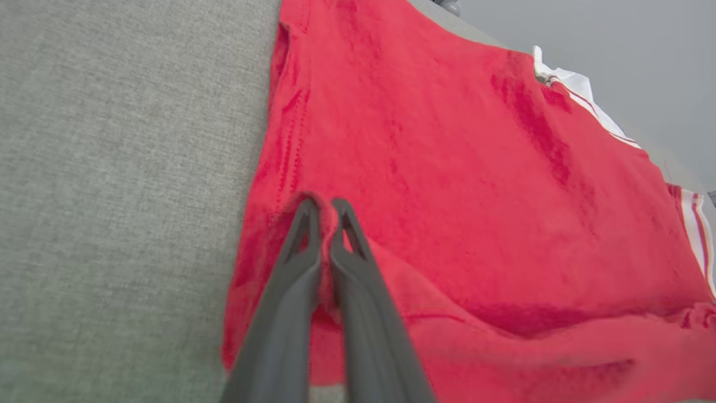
Q: Calculate the distance from the spot at (572,306) to the spot at (553,362).
A. 3 cm
B. 15 cm
C. 9 cm
D. 5 cm
A: D
Q: Depth-wise, which is further back, the spot at (266,80) or the spot at (521,161)?
A. the spot at (521,161)
B. the spot at (266,80)
A: A
Q: Work out how far the spot at (152,127) is from the camera's viewpoint.
A. 18 cm
B. 12 cm
A: B
Q: Depth to the spot at (553,362), please.
A. 8 cm
B. 17 cm
A: B
Q: The spot at (139,179) is how far from the camera?
A. 11 cm
B. 22 cm
A: A
Q: From where this photo was taken, how far away is the spot at (491,186)?
A. 21 cm
B. 14 cm
C. 10 cm
A: A
